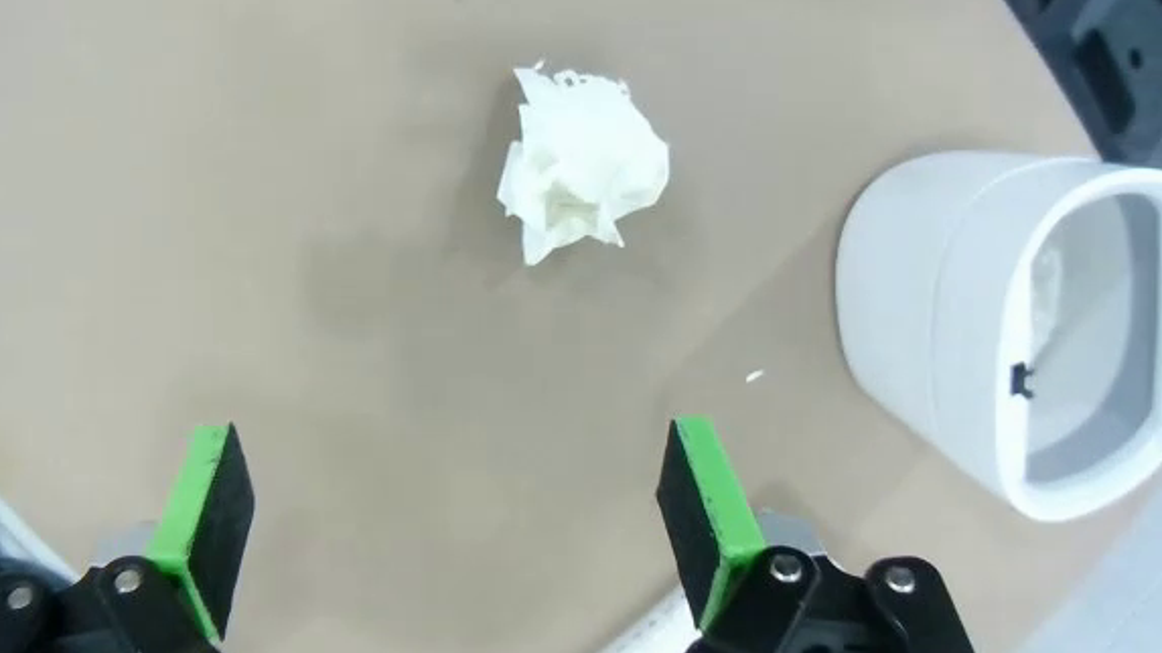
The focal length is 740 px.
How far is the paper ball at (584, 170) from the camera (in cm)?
32.2
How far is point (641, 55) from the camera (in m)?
0.315
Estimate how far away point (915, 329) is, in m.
0.263
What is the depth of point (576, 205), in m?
0.310
